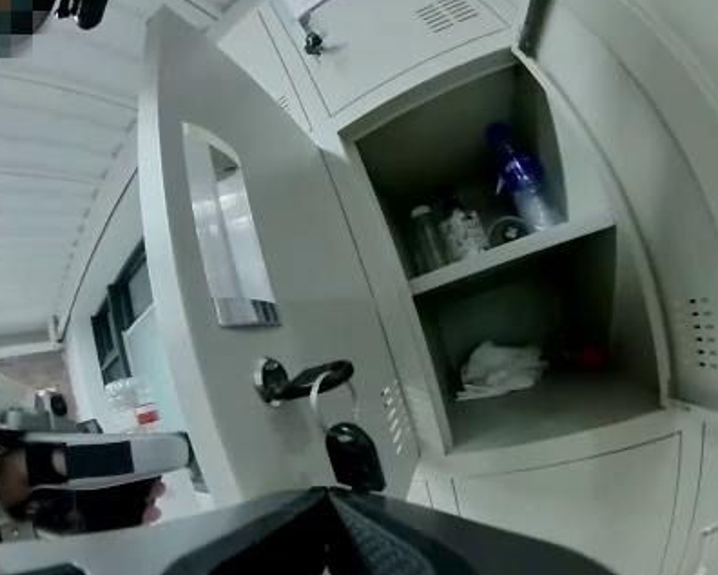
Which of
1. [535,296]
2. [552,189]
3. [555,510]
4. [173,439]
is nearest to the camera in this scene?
[173,439]

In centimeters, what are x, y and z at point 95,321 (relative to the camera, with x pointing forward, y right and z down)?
(270.5, -351.8, 27.3)

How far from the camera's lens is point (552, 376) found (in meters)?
0.441

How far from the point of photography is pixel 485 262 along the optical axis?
1.039ft

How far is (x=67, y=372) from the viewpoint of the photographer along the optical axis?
2.557 metres

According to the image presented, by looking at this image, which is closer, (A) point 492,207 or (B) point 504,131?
(B) point 504,131

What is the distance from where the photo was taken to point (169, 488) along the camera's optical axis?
887mm

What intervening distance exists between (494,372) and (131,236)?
113.86 inches

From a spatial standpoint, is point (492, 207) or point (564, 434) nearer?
point (564, 434)

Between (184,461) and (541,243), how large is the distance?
1.284 ft

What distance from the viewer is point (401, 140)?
423mm

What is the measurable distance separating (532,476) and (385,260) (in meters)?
0.292

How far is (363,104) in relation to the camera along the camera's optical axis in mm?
343

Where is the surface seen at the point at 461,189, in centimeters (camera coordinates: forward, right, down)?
(62.0, 23.1, -22.6)

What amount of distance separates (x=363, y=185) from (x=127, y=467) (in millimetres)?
356

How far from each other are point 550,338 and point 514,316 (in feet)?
0.301

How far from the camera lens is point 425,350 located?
0.306 metres

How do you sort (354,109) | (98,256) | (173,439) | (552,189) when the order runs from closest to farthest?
(173,439), (354,109), (552,189), (98,256)

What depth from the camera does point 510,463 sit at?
242mm

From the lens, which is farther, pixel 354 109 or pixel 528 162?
pixel 528 162

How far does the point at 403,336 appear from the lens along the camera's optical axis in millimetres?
300

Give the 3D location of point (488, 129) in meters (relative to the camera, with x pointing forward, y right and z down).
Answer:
(0.458, 0.229, -0.284)

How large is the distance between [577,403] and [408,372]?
23.7 centimetres
